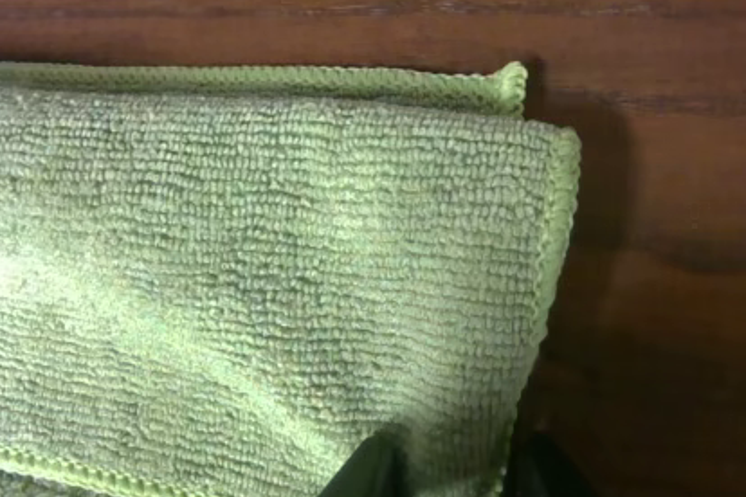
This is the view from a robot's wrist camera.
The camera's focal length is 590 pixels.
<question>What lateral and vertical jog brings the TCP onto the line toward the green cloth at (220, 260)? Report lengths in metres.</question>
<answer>0.040 to the left; 0.030 up</answer>
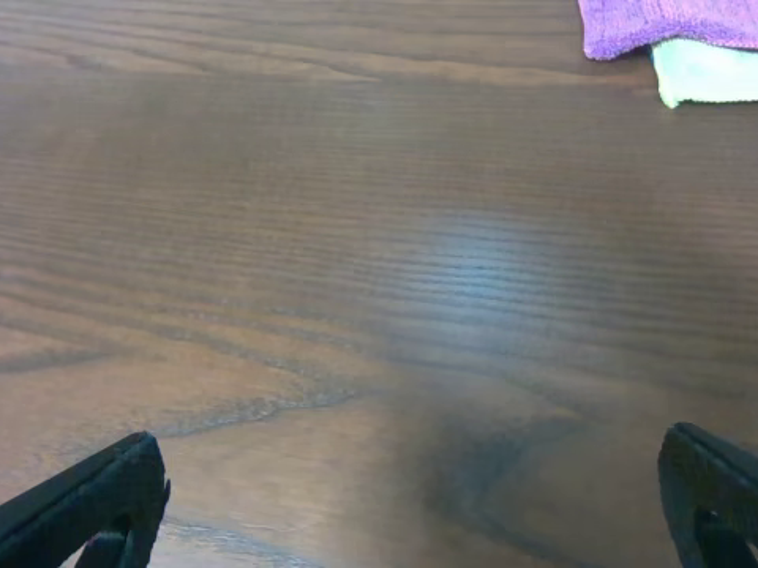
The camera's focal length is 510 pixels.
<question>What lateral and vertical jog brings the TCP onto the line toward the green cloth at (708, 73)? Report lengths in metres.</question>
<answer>0.155 to the right; 0.061 up</answer>
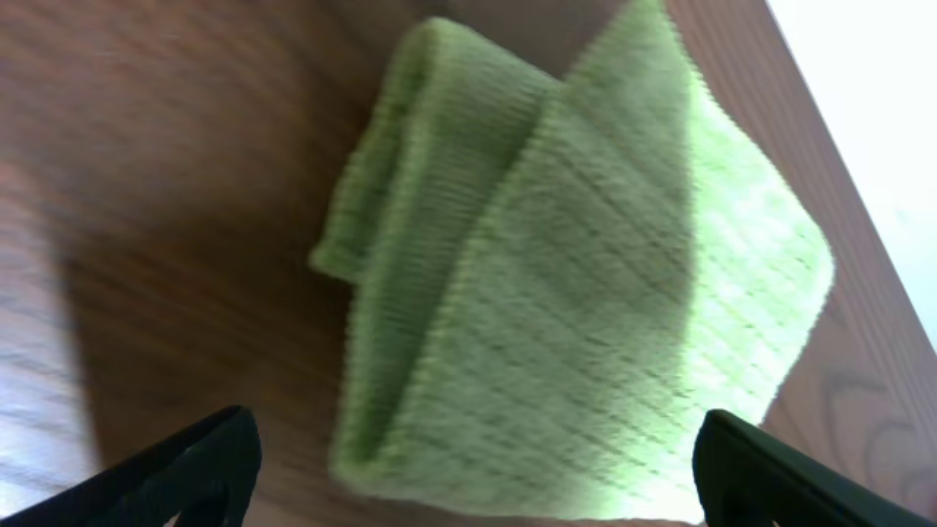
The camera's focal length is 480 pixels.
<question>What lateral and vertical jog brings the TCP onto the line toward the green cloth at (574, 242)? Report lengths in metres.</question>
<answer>0.025 to the right; 0.028 up</answer>
